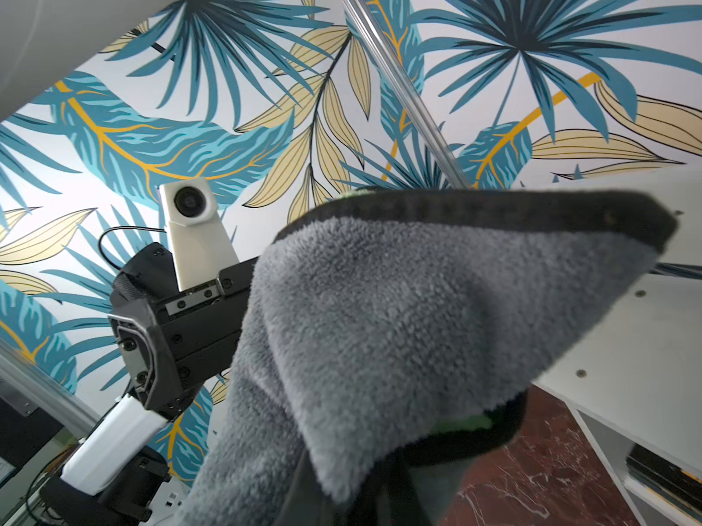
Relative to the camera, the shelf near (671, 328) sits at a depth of 24.2 centimetres.
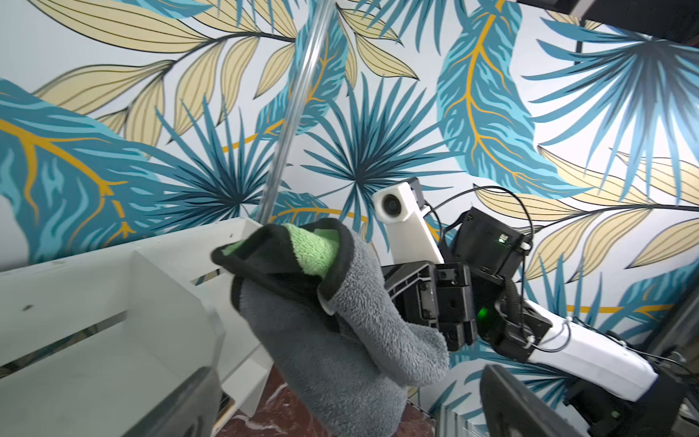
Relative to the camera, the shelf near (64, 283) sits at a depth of 25.2 centimetres.
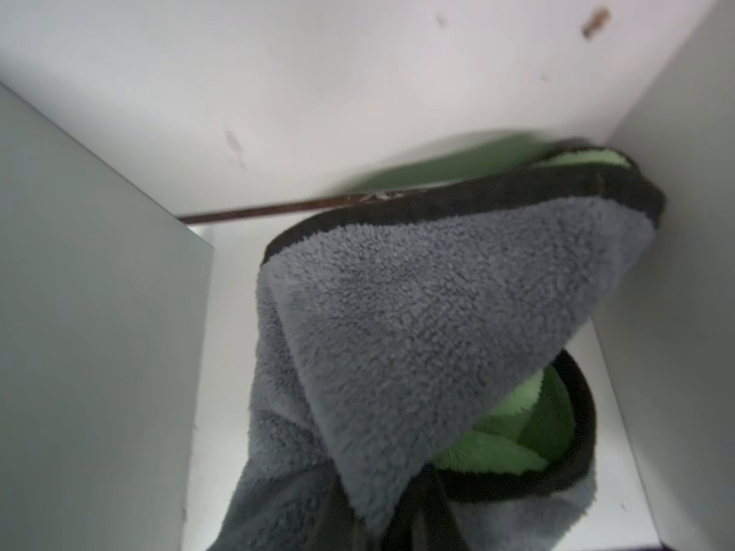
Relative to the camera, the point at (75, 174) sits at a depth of 9.6 centimetres.
